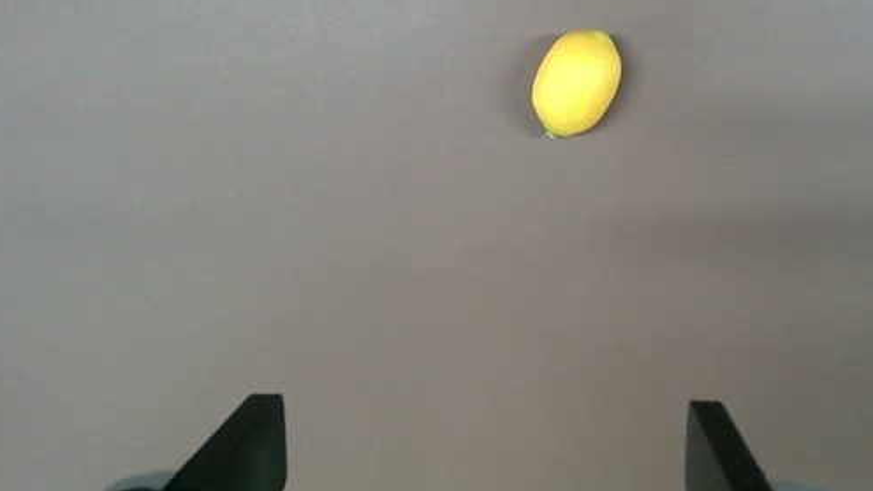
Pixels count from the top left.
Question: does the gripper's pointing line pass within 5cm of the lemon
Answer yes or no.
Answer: No.

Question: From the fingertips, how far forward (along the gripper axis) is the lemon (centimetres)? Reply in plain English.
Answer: Roughly 36.5cm ahead of the tips.

